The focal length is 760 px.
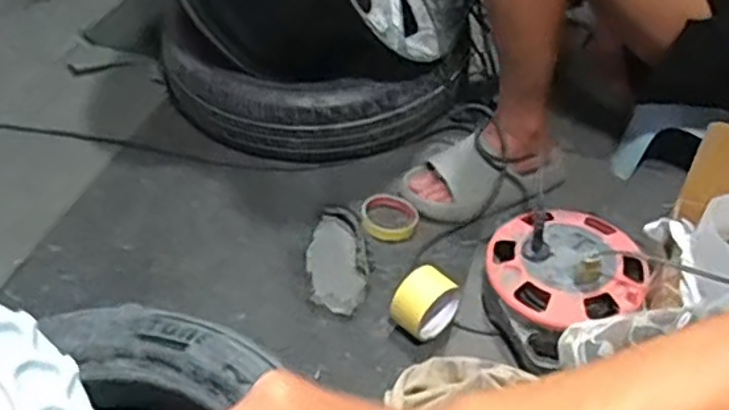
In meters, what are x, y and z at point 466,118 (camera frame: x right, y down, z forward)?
(0.177, -0.149, 1.311)

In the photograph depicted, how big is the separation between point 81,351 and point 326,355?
12.08 inches

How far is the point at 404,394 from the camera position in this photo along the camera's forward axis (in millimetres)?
815

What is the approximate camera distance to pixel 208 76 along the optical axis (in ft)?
3.91

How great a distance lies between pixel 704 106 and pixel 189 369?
2.546 feet

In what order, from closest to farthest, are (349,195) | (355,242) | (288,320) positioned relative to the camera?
(288,320), (355,242), (349,195)

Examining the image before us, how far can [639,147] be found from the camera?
47.27 inches

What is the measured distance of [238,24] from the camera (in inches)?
43.85

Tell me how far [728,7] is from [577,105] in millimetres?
437

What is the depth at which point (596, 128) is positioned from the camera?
4.258 feet

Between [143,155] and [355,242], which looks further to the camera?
[143,155]

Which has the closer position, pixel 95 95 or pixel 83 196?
pixel 83 196

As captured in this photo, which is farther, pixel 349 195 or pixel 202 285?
pixel 349 195

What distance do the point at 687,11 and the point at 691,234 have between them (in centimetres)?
26.7

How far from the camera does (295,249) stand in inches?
44.25

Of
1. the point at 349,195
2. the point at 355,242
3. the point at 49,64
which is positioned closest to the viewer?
the point at 355,242

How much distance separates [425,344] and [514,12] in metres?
0.46

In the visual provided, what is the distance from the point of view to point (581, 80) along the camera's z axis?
1365 mm

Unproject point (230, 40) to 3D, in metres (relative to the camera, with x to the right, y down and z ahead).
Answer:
(-0.200, -0.245, 1.131)

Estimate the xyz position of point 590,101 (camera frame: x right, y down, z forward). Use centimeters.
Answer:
(39.5, -18.1, 132.6)

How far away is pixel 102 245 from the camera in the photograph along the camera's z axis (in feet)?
3.63

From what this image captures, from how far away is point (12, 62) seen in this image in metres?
1.45

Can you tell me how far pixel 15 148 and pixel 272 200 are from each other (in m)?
0.46
